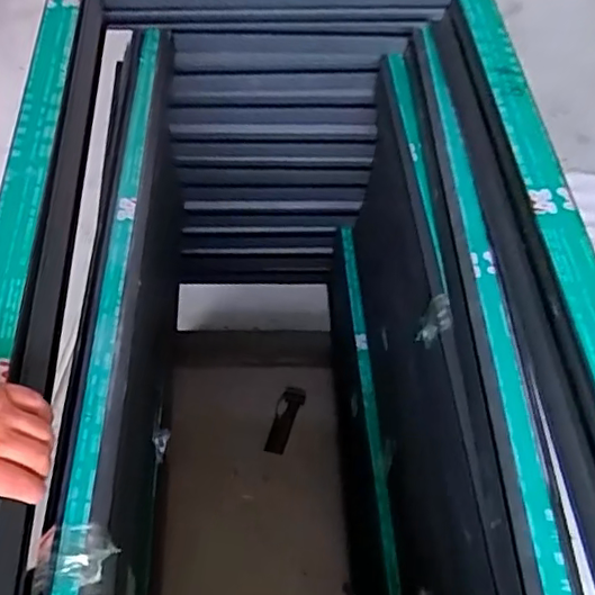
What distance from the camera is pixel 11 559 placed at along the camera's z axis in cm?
50.7

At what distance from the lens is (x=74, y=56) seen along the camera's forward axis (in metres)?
0.866

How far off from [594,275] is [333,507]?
0.794 meters

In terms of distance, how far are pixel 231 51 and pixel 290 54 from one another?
0.092 meters

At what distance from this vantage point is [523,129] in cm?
75.2

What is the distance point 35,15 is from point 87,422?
1.597 metres

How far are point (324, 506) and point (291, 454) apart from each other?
0.122 meters

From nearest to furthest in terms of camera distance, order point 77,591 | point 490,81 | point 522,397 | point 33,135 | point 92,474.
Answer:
point 77,591 < point 92,474 < point 522,397 < point 33,135 < point 490,81

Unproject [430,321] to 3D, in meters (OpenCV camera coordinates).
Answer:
(0.153, 0.028, 0.785)

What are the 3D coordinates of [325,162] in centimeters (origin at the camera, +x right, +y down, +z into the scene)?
(4.9, -24.1, 120.5)

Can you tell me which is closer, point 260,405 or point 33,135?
point 33,135

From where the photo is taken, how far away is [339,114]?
1.133 m

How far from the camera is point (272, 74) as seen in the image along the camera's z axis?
3.450 feet

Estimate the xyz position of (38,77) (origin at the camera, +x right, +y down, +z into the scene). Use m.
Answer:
(-0.300, -0.255, 0.760)

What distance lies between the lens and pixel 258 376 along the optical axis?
1.415 m

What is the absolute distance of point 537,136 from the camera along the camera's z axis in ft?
2.433

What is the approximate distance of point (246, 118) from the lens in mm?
1125

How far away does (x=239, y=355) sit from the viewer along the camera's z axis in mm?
1428

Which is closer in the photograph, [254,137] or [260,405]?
[254,137]

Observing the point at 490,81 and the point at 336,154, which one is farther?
the point at 336,154

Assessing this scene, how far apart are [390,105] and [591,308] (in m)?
0.581

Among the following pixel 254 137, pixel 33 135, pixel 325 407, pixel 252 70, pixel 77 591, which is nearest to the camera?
pixel 77 591

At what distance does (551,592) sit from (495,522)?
9.2 cm
